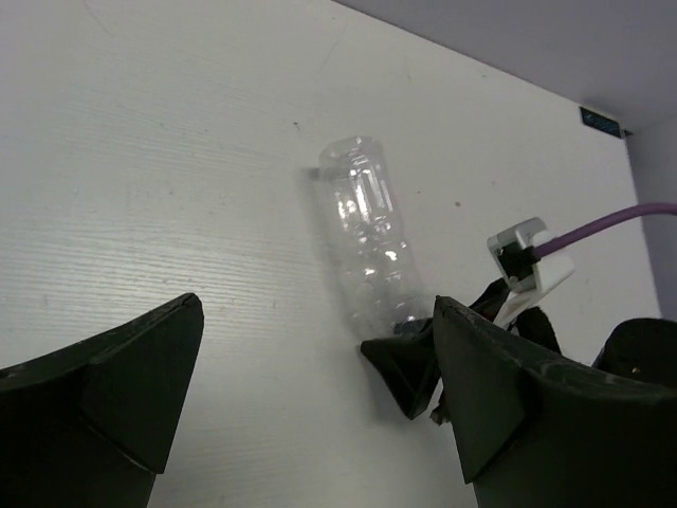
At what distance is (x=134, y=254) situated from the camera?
316 millimetres

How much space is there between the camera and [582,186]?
0.602 metres

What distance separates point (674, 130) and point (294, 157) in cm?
68.5

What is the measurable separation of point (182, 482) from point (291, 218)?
0.744 ft

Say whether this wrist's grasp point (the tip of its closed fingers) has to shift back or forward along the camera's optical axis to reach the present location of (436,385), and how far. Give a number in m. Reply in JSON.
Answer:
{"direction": "forward", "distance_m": 0.160}

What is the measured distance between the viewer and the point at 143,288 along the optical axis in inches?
12.36

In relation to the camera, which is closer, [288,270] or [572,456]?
[572,456]

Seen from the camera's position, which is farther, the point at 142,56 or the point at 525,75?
the point at 525,75

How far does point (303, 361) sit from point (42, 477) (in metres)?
0.292

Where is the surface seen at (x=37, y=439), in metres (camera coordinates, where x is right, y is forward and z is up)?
(-0.049, 0.068, -0.030)

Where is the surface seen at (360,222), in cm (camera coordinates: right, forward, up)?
(3.0, 41.4, 3.5)

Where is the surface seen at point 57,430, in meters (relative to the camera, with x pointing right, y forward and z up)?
(-0.049, 0.073, -0.031)

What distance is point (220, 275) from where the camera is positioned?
342 mm

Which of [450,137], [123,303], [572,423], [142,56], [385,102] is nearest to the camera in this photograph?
[572,423]

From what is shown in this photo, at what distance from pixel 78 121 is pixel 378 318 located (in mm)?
302

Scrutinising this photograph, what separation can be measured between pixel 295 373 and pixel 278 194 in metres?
0.160

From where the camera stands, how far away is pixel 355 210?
0.416 m

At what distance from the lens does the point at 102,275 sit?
303 mm

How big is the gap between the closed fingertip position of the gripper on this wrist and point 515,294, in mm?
168

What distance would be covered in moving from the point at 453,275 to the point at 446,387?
33.9 cm

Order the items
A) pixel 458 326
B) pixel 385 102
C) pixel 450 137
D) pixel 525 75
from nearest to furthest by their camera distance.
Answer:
pixel 458 326 < pixel 385 102 < pixel 450 137 < pixel 525 75

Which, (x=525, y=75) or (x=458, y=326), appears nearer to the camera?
(x=458, y=326)

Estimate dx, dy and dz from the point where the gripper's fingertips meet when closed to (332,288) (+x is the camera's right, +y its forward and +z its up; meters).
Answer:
(0.007, 0.235, -0.011)

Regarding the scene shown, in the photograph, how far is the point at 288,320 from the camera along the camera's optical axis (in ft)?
1.180

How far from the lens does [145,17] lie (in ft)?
1.184

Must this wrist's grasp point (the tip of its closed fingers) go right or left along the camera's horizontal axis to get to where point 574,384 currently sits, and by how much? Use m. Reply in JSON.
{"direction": "right", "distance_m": 0.046}

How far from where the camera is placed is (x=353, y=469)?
1.166 ft
